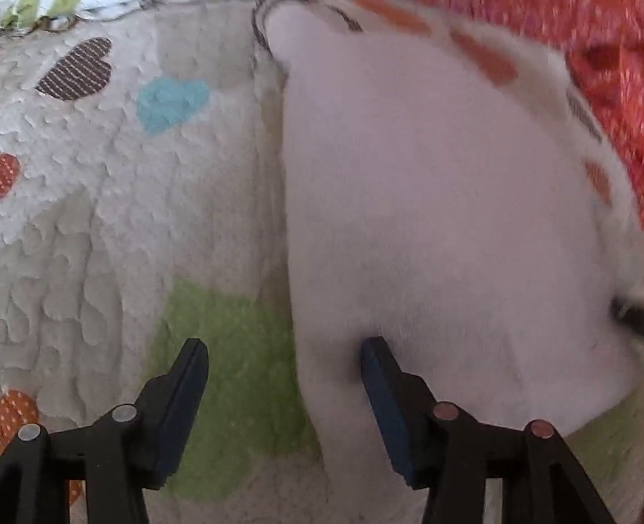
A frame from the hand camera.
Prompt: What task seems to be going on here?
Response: Handling or folding a cloth

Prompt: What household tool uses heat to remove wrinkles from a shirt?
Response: An iron

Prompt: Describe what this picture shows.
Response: Black gripper jaws are held over a pale pink cloth lying on a quilted, heart-patterned bedspread, with bright red fabric in the top right corner.

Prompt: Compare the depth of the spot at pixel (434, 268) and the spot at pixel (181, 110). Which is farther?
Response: The spot at pixel (181, 110).

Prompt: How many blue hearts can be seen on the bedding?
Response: There is one blue heart.

